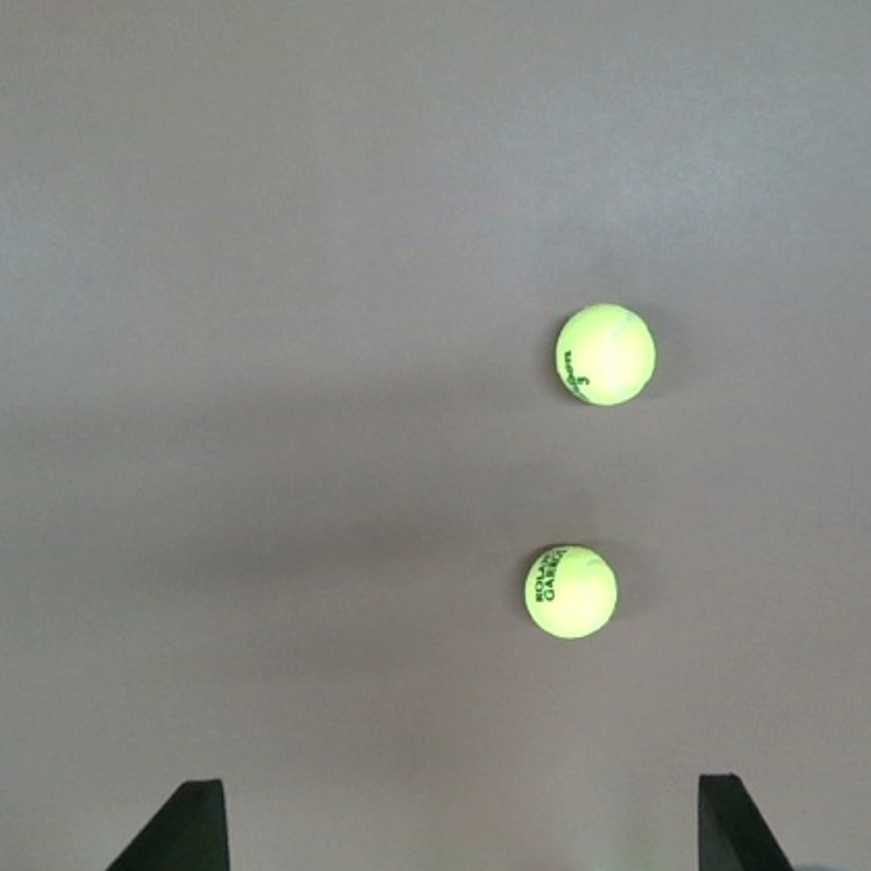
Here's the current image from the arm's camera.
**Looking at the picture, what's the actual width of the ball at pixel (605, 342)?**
64 millimeters

